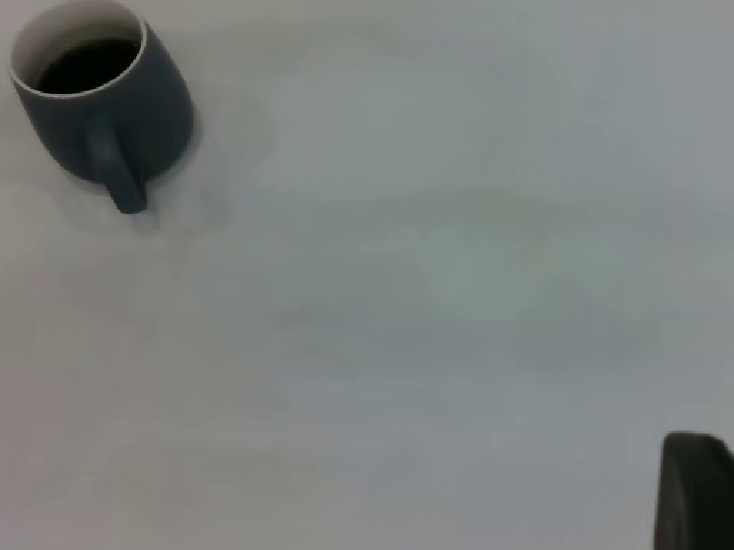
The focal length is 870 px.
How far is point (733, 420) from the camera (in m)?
0.490
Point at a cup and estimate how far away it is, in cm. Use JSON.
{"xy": [100, 85], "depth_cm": 54.5}
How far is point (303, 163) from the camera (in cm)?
57.1
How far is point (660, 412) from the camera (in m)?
0.492
